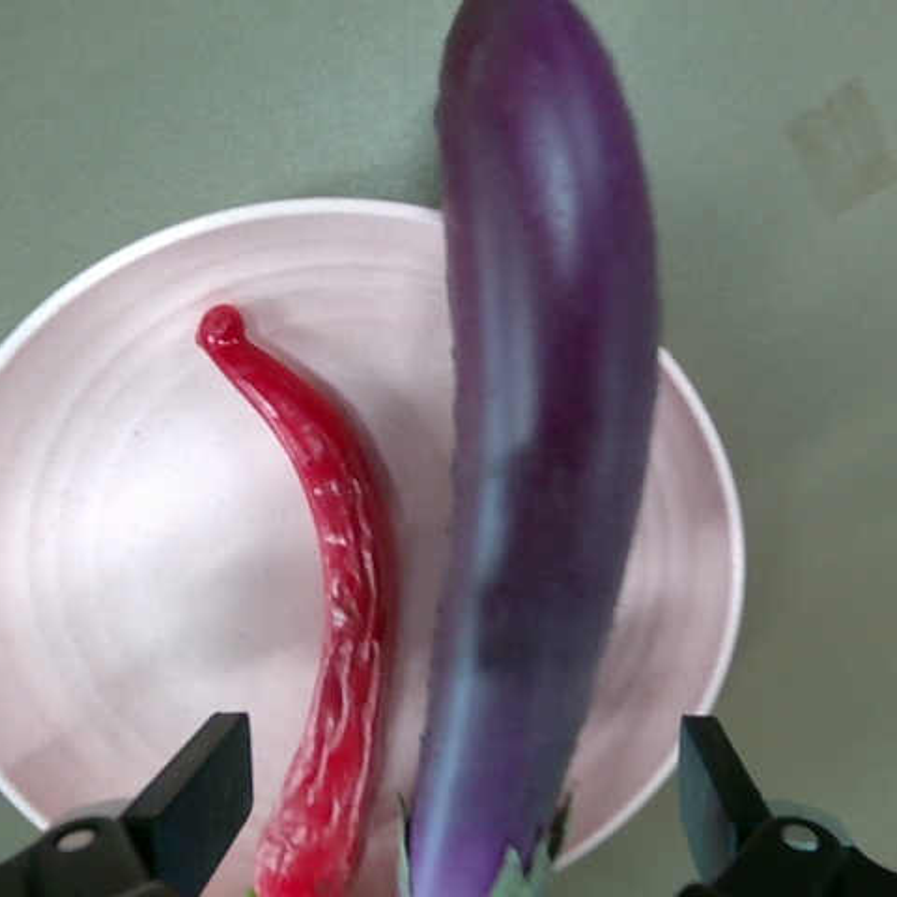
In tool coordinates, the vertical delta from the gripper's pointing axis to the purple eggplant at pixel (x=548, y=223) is 11 cm up.
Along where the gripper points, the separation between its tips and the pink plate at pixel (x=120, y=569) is 3 cm.
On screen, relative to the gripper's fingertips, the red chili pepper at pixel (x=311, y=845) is lower.
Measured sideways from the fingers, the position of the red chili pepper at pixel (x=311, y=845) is 4 cm to the left.
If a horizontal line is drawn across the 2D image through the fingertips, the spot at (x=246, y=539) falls above it.
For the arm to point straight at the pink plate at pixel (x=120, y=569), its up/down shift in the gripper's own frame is 3 cm up.
